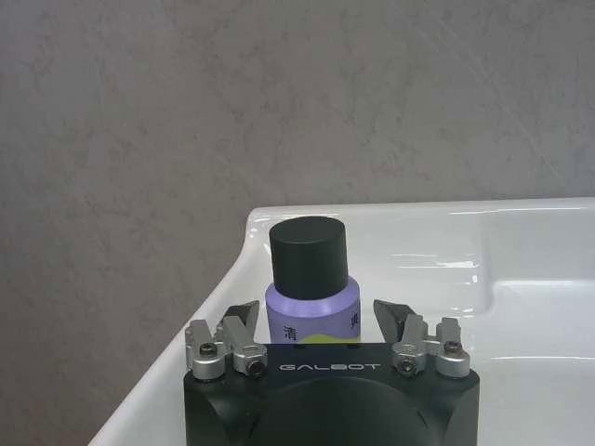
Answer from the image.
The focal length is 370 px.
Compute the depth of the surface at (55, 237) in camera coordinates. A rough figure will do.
Roughly 462 millimeters from the viewpoint.
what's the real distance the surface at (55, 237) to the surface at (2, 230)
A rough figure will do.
Looks like 82 millimeters.
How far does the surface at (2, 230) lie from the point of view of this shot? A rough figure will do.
477 millimeters, roughly.
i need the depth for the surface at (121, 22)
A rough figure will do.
The camera is 345 millimeters from the surface at (121, 22).
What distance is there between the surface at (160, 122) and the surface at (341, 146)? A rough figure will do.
Roughly 187 millimeters.
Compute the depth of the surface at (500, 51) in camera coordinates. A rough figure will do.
292 millimeters from the camera.
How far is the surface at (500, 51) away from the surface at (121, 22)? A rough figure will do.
Roughly 340 millimeters in a straight line.
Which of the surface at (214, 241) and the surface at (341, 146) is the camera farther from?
Farther: the surface at (214, 241)
